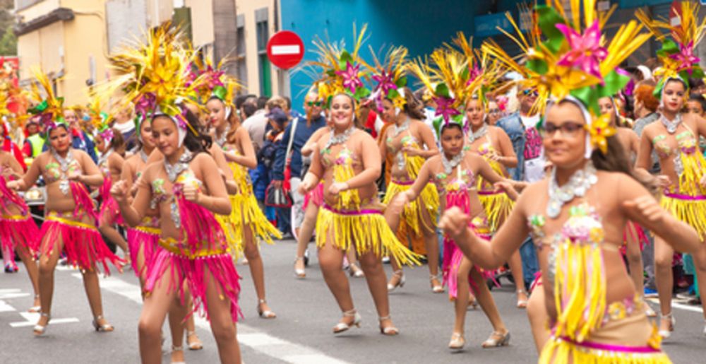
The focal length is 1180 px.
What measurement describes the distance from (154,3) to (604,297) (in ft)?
105

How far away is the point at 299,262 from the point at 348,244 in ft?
13.2

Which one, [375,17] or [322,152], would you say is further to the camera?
[375,17]

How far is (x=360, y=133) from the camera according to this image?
30.0ft

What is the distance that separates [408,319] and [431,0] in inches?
552

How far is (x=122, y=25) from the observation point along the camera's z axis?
42844 mm

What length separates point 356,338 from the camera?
8.96m

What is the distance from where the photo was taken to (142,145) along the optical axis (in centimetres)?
910

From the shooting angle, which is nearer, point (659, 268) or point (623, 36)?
point (623, 36)

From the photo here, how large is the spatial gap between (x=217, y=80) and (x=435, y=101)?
9.09ft

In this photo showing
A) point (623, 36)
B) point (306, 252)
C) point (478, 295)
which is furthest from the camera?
point (306, 252)

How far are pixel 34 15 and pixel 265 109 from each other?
38.7 metres

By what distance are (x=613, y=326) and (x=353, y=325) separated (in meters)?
4.61

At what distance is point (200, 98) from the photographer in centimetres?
1105

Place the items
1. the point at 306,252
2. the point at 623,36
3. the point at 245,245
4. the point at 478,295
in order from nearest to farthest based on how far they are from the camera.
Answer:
the point at 623,36 → the point at 478,295 → the point at 245,245 → the point at 306,252

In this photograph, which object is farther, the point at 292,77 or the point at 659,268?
the point at 292,77

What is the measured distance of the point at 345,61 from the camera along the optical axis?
400 inches

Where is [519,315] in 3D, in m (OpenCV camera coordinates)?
(1.37, 1.10, 9.78)

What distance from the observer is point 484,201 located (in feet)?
33.7

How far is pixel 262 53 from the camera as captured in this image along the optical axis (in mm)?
25719

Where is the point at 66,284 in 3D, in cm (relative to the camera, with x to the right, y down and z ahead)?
(-318, 113, 1310)

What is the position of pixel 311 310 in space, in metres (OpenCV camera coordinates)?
(-0.36, 1.13, 10.43)

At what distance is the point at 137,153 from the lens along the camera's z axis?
9023 millimetres
